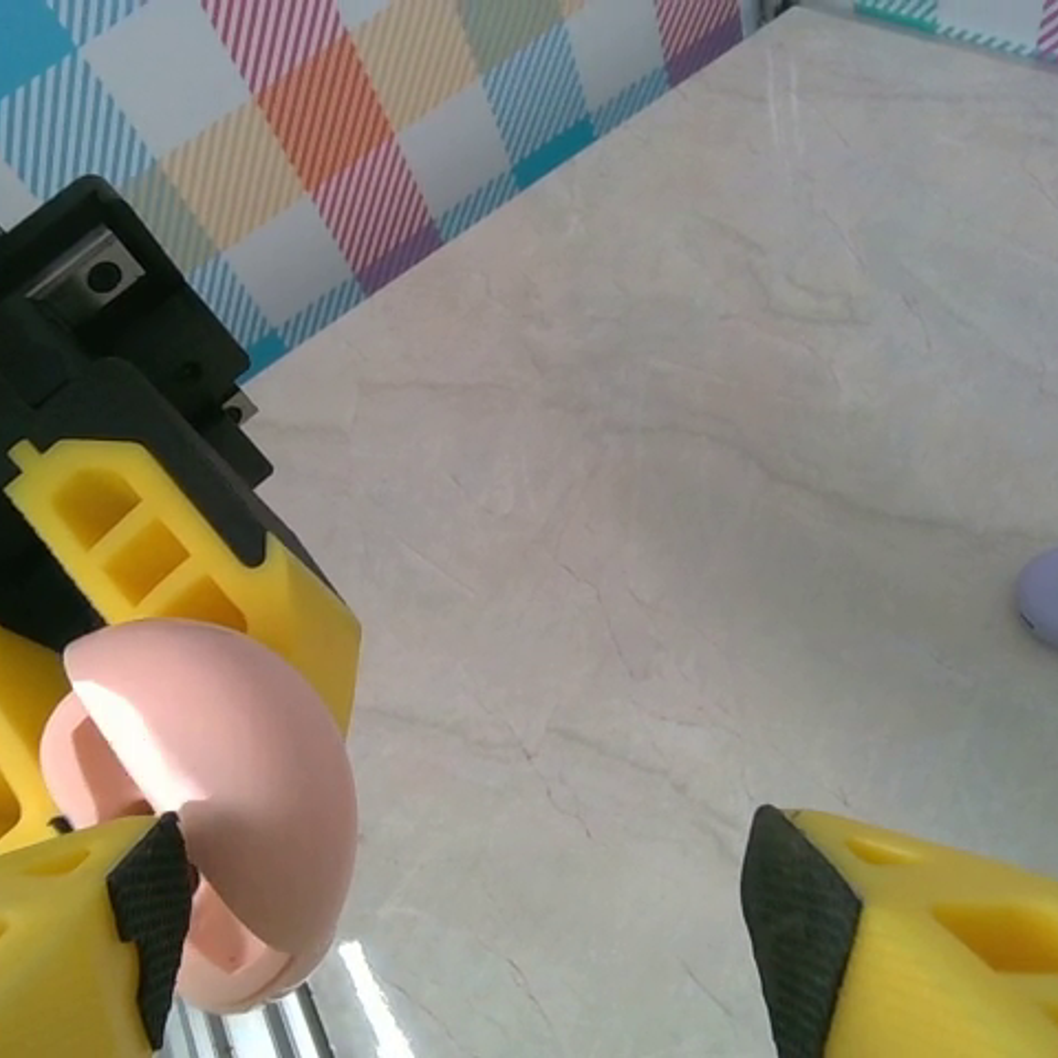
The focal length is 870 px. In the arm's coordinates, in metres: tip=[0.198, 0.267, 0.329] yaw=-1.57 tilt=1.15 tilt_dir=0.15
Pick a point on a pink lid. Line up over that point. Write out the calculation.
Pink lid: pixel (221, 818)
Going straight down, the gripper lands: below the image
Gap right in the image ≈ -0.024 m
Gap up in the image ≈ 0.004 m
Image right, in the arm's axes = (cos(yaw), sin(yaw)) = (cos(-1.57), sin(-1.57)) = (0.001, -1.000)
Image up, in the arm's axes = (-sin(yaw), cos(yaw)) = (1.000, 0.001)
Move = gap right × image right + gap up × image up = -0.024 × (0.001, -1.000) + 0.004 × (1.000, 0.001) = (0.004, 0.024) m
New position = tip + move = (0.198, 0.267) + (0.004, 0.024) = (0.202, 0.291) m
Distance to move = √(0.004² + 0.024²) = 0.024 m
Lined up before the move (within 0.02 m)? 0.024 ≥ 0.02, so no
